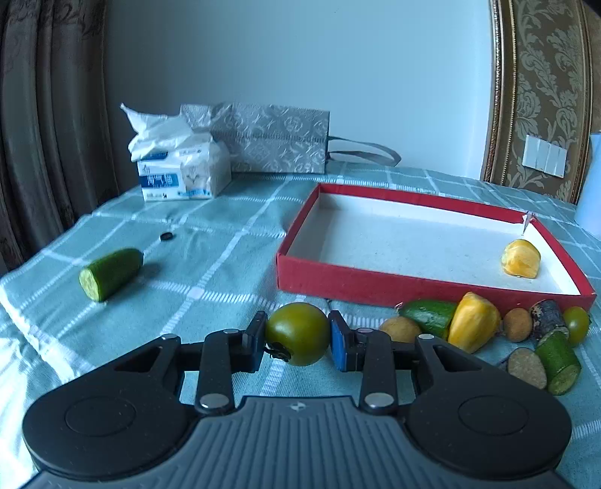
Query: Splitting the image down the middle, would the left piece hold less or more of the half cucumber than the right piece?
Result: More.
Query: Turning the picture 90 degrees anticlockwise into portrait, which half would hold the half cucumber, the bottom or top?
Result: Bottom.
Query: Would a stick that only spans the distance from the camera to the tissue pack be long enough to touch the half cucumber from the camera?
Result: Yes.
Query: To set a cup down right next to the tissue pack, which side of the image should it go on, right or left?
Result: Left.
Query: Suppose the green tomato at pixel x=298, y=332 and the tissue pack swapped positions. From the camera's view, which side of the green tomato at pixel x=298, y=332 would the tissue pack sit on, left or right?
Result: Right.
Query: If the camera's far clipping plane were pulled steadily inward, which of the green tomato at pixel x=298, y=332 or the tissue pack would get clipped first?
Result: The tissue pack.
